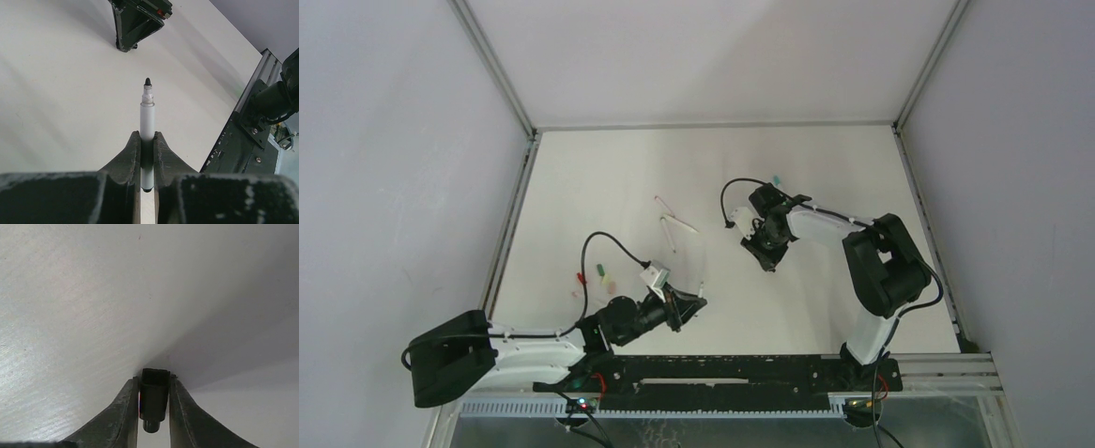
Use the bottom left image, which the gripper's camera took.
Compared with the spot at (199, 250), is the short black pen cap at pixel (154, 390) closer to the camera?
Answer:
no
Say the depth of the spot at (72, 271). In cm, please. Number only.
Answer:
12.3
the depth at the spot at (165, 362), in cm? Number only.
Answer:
14.2
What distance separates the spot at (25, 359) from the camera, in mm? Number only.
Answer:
149
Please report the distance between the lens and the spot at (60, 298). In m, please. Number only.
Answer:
0.130
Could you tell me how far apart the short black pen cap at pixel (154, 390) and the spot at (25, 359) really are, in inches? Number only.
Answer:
2.5
